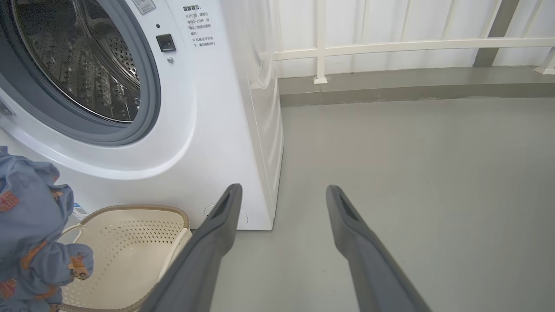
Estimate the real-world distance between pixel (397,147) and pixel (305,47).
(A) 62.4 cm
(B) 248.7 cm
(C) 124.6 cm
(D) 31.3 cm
A
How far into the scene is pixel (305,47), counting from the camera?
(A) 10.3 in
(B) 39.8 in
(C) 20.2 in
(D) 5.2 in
B
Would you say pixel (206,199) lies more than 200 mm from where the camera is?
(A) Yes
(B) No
A
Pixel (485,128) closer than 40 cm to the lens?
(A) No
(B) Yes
A
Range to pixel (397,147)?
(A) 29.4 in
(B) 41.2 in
A
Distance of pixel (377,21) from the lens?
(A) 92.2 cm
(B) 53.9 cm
A
